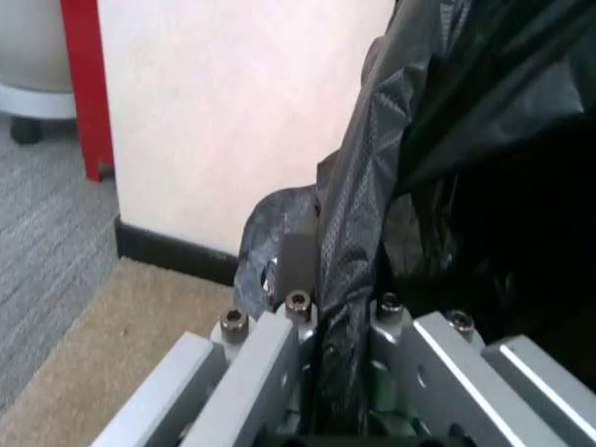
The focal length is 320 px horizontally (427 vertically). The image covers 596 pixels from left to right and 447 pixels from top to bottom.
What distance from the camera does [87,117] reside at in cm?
66.5

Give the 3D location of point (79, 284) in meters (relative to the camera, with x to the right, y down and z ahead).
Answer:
(-0.365, 0.077, 0.522)

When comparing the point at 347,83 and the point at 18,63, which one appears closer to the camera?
the point at 347,83

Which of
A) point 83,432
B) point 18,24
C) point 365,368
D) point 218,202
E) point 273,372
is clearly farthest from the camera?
point 18,24

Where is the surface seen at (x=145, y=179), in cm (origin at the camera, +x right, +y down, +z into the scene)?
(-25.1, -5.4, 51.9)

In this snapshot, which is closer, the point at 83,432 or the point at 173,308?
the point at 83,432

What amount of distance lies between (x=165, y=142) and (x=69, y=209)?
0.309m

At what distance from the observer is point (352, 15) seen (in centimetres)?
38.5

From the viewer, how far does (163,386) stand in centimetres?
6.8

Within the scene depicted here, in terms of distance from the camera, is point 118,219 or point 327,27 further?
point 118,219

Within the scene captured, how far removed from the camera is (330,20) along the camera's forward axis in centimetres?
39.1

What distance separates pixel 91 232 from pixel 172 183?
0.757ft

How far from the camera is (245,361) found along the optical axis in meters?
0.072

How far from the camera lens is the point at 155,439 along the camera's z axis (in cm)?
6.0

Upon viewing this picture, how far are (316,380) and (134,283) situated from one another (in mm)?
540

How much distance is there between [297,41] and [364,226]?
0.360m

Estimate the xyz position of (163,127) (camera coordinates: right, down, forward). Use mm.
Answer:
(-204, -109, 477)

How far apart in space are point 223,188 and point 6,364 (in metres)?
0.331

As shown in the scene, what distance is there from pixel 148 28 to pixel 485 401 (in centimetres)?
48.4

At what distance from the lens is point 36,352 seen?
428 millimetres

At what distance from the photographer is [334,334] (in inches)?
3.54

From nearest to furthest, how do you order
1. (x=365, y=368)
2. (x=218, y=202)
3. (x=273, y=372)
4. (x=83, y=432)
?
(x=273, y=372), (x=365, y=368), (x=83, y=432), (x=218, y=202)

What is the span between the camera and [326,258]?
9.4cm
